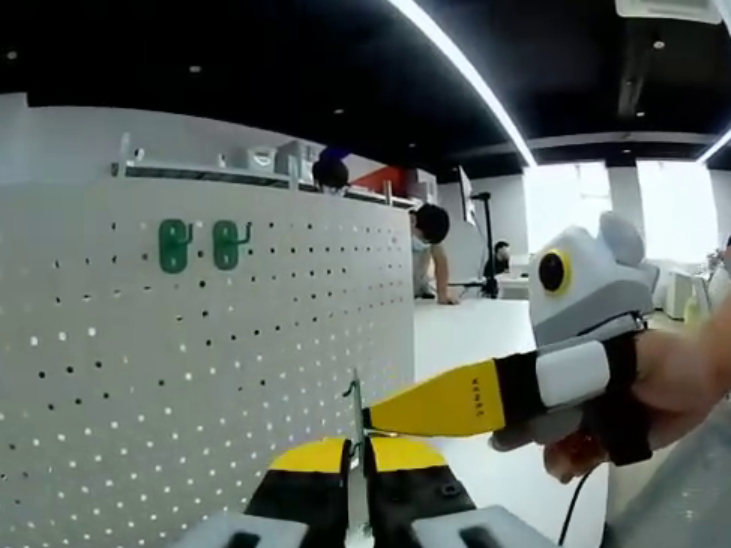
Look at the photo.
- viewer distance to the spot at <430, 185>: 186.3 inches
- distance the spot at <463, 473> to the white pegboard mounting plate located at <93, 403>: 17.1 inches
- farther of the spot at <195, 323> and the white pegboard mounting plate located at <93, 403>: the spot at <195, 323>
